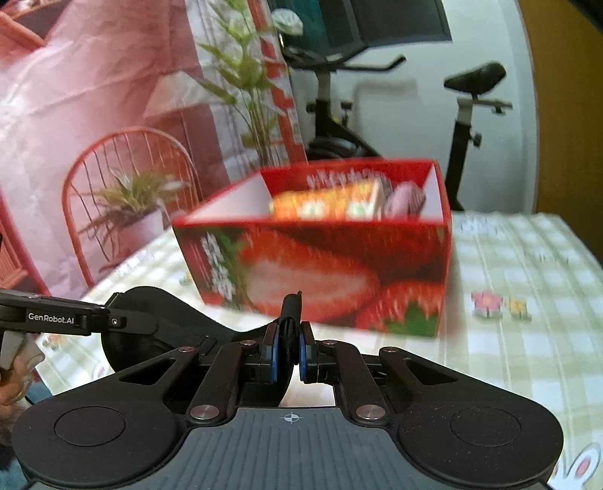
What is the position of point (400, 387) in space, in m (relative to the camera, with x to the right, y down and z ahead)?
(0.030, 0.034, 0.068)

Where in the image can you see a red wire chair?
(124,170)

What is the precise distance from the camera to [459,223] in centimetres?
44.8

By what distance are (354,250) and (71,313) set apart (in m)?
0.222

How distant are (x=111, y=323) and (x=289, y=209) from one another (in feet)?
0.873

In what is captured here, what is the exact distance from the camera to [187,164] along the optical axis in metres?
0.764

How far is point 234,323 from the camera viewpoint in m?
0.341

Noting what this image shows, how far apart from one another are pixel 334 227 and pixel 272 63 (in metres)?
0.979

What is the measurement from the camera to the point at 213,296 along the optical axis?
0.368 meters

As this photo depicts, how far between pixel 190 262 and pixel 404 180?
0.328m

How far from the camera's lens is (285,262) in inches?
10.91

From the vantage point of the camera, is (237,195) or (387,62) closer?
(237,195)

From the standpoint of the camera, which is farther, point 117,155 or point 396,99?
point 396,99

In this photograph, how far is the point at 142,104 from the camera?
0.600 metres

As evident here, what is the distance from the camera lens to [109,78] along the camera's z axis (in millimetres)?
503

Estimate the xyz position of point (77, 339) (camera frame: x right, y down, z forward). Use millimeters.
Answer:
(-359, 129, 366)

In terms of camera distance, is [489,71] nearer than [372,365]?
No

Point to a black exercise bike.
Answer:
(467, 113)

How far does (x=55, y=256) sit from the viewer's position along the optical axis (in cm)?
51.8
